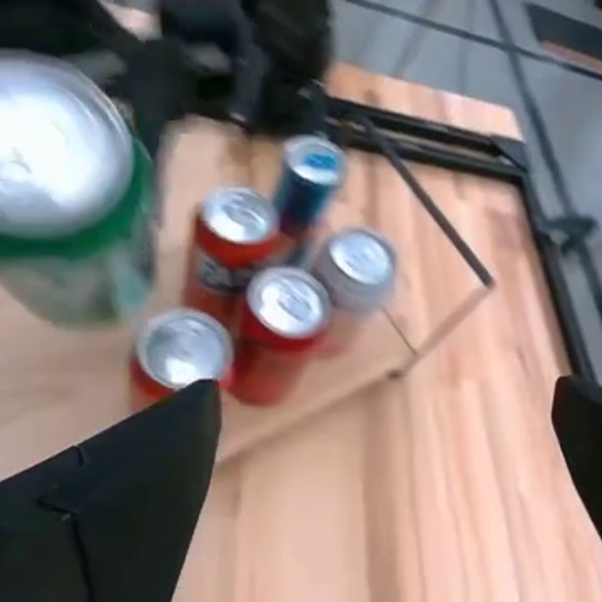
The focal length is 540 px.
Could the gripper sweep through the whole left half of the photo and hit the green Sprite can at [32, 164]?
yes
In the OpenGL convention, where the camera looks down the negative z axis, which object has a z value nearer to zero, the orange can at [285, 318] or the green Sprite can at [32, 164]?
the green Sprite can
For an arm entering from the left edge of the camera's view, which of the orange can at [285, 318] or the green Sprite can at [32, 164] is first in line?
the green Sprite can
